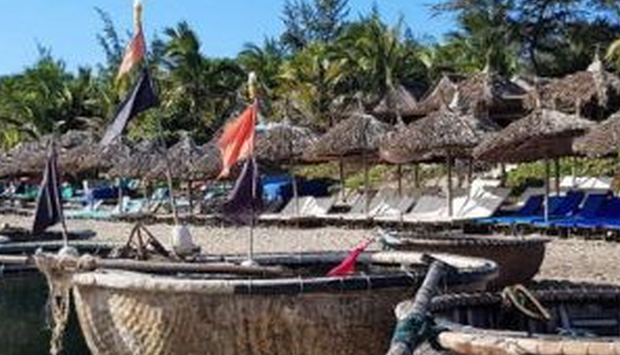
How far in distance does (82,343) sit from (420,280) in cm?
231

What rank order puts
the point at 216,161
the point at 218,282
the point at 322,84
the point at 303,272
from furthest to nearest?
the point at 322,84
the point at 216,161
the point at 303,272
the point at 218,282

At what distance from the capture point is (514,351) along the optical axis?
2481 millimetres

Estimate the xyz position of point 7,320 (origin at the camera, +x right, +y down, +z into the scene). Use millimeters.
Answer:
(-1589, 751, 4994)

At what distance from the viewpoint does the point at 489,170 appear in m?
26.5

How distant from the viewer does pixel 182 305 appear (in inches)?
141

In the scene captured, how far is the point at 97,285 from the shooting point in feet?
12.5

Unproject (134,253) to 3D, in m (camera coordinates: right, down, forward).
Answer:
(-0.93, 0.40, 5.05)

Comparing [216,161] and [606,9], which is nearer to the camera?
[216,161]

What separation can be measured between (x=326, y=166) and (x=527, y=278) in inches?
982

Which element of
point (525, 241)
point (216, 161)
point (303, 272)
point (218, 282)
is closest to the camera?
point (218, 282)

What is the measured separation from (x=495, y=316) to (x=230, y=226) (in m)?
18.3

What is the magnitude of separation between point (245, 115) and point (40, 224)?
1179 millimetres

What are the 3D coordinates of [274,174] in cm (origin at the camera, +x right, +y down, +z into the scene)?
(-113, -9, 3042)

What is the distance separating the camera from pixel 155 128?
32529mm

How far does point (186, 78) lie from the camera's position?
32.6 metres

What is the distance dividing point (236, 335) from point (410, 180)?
24397mm

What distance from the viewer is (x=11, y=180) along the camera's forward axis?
127 ft

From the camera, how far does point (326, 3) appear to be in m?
40.2

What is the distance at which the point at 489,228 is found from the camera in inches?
675

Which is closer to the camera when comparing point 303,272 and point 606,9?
point 303,272

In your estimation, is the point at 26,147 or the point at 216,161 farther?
the point at 26,147

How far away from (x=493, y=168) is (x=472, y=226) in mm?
9237
